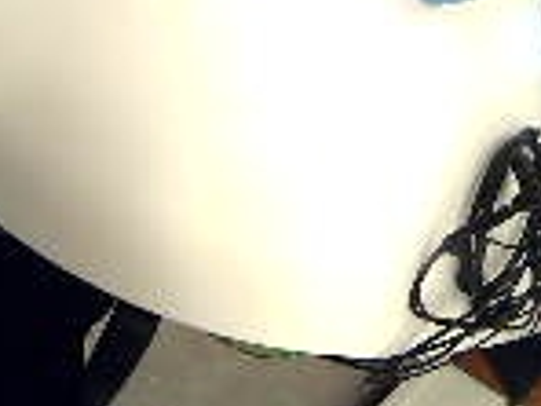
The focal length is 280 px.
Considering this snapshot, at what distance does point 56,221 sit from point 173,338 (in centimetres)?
121.9

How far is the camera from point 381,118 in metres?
0.141

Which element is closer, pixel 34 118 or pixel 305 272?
pixel 34 118

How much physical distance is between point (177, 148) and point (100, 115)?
3.6 centimetres

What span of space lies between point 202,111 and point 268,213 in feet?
0.191

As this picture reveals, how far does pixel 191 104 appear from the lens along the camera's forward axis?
0.111 m

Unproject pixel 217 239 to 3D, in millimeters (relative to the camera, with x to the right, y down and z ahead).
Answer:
(-25, 19, 139)

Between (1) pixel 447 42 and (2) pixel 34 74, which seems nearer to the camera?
(2) pixel 34 74

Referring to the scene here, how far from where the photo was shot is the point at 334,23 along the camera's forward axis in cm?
11.6

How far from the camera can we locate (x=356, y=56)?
12.5 cm

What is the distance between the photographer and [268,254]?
5.82 inches

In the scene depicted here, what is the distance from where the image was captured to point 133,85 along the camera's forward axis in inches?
3.98

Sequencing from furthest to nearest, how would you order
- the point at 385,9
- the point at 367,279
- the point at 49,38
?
the point at 367,279, the point at 385,9, the point at 49,38

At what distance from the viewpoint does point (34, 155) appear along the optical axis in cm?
10.2

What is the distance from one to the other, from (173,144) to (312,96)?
0.069m

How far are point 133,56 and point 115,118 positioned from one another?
28 millimetres

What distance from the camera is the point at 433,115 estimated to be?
15.2 cm

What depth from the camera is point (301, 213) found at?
144mm

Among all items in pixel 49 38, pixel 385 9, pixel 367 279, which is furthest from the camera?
pixel 367 279

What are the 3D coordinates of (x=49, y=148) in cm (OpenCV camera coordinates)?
(-9.7, -1.6, 10.1)

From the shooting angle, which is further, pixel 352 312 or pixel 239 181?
pixel 352 312

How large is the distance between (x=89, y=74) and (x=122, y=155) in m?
0.037

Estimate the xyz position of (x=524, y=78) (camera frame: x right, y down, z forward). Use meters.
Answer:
(0.245, -0.093, 0.182)
